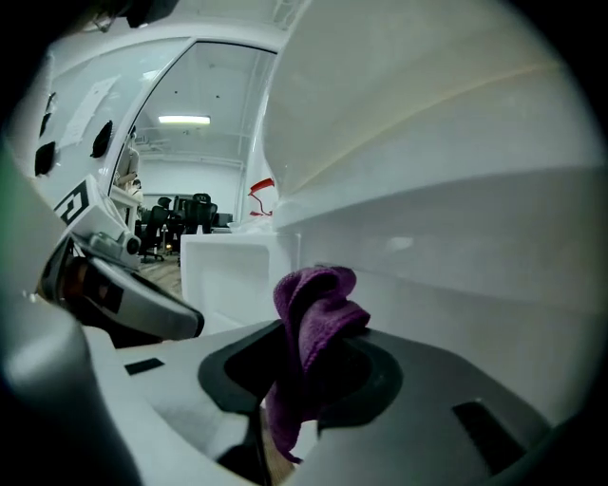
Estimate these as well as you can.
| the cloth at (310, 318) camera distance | 79 mm |
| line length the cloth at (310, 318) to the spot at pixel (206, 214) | 2464 mm |
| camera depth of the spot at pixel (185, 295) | 279 mm |
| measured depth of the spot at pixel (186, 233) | 1837 mm |
